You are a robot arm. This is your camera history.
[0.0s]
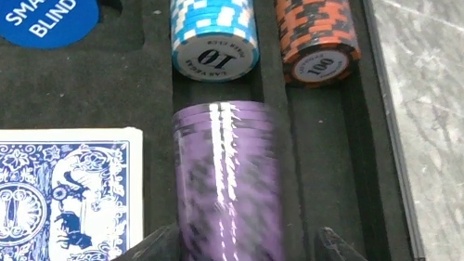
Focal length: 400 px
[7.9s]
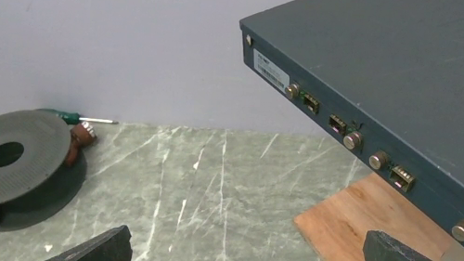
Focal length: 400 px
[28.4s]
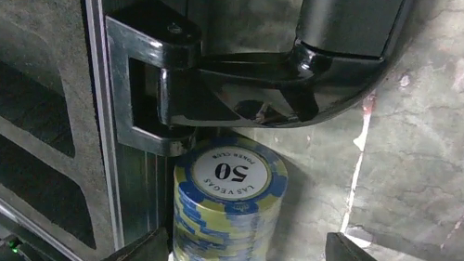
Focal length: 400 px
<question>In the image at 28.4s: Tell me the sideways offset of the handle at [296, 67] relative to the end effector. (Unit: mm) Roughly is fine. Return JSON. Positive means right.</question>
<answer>{"right_mm": 15}</answer>
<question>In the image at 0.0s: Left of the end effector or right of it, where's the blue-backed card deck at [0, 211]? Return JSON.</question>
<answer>{"estimate": "left"}</answer>
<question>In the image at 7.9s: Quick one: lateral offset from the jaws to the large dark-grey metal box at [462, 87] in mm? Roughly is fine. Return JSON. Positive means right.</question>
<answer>{"right_mm": 146}</answer>
